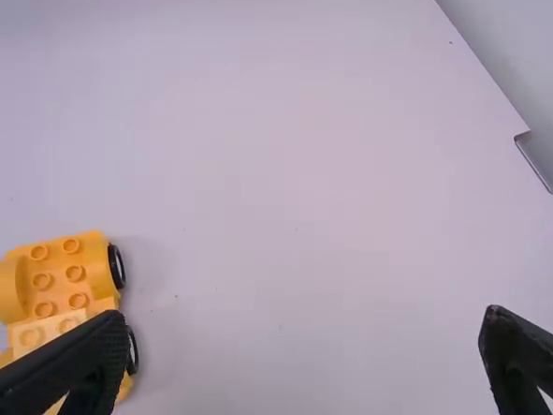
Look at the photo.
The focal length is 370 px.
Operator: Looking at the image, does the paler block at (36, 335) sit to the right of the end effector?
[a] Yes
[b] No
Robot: b
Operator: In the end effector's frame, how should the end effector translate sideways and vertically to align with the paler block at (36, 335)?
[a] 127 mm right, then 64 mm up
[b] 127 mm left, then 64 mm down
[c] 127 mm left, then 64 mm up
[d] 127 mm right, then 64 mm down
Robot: b
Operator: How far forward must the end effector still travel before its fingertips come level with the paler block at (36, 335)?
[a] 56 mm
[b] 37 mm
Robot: a
